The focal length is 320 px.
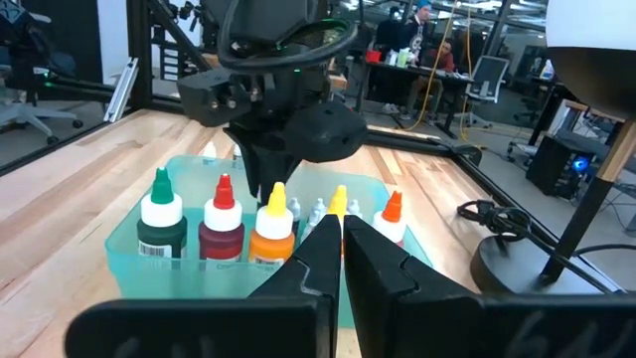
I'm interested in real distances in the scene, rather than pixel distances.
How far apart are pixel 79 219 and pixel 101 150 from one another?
0.197 meters

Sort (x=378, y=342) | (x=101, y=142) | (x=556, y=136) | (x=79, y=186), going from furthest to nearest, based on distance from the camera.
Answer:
1. (x=556, y=136)
2. (x=101, y=142)
3. (x=79, y=186)
4. (x=378, y=342)

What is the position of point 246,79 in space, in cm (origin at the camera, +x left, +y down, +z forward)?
(5.3, -7.7, 24.5)

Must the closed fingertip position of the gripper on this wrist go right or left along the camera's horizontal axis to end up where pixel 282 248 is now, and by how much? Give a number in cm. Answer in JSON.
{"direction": "left", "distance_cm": 3.5}

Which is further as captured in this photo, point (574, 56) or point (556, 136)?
point (556, 136)

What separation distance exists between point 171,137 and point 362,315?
1.957 feet

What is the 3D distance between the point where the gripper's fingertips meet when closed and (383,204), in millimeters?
298

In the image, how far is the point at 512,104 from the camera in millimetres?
3938

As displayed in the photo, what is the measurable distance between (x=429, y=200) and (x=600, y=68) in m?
0.313

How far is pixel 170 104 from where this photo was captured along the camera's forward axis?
73.3 centimetres

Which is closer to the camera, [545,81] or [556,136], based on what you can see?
[556,136]

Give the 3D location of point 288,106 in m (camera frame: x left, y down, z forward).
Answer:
(0.024, -0.062, 0.276)

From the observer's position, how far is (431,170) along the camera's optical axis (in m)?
0.662

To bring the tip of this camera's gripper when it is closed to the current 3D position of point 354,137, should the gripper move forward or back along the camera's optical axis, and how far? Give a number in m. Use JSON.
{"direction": "forward", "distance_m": 0.138}

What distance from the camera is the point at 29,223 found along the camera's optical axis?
327 millimetres

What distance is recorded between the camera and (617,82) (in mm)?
243

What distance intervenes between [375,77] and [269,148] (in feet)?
11.683

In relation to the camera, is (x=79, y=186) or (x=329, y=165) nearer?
(x=79, y=186)

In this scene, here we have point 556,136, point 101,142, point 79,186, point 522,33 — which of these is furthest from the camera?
point 522,33

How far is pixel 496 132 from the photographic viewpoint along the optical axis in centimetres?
412.5

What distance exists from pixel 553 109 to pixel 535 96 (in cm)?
39.3

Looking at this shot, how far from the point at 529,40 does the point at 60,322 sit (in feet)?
15.501

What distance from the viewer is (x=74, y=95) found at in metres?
0.767

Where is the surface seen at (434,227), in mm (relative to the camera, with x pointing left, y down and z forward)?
(-168, 67, 457)

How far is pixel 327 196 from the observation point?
40.8 cm

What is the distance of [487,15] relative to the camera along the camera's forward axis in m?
3.384

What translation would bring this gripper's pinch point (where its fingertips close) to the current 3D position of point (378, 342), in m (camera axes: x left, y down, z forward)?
(-0.003, 0.018, -0.037)
